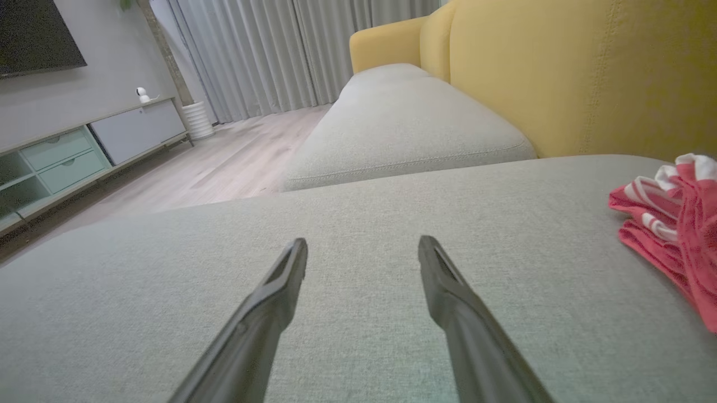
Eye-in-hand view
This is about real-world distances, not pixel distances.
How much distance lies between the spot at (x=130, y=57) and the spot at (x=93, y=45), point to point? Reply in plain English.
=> My estimate is 0.34 meters.
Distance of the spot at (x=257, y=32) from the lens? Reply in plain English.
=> 3.15 meters or so.
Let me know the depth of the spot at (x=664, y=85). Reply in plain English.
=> It's about 0.39 meters away.
